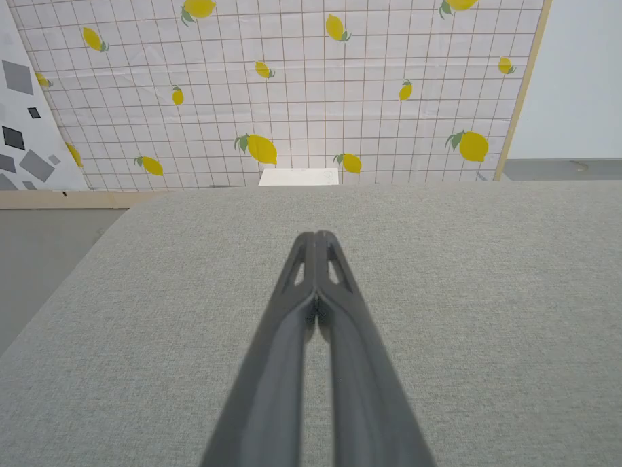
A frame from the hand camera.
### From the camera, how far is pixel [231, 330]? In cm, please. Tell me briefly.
From the lens, pixel [231, 330] is about 27.5 cm away.

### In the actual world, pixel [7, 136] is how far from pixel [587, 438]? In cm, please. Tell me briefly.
From pixel [7, 136] to pixel [587, 438] it is 136.4 cm.

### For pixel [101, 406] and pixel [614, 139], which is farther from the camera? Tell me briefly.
Between pixel [101, 406] and pixel [614, 139], the one lying at greater depth is pixel [614, 139].

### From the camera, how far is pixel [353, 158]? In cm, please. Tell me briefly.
From the lens, pixel [353, 158] is about 95.9 cm away.

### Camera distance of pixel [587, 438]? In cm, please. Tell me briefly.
Pixel [587, 438] is at a depth of 20.1 cm.

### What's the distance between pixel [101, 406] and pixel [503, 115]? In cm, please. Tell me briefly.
The segment joining pixel [101, 406] and pixel [503, 115] has a length of 100.9 cm.

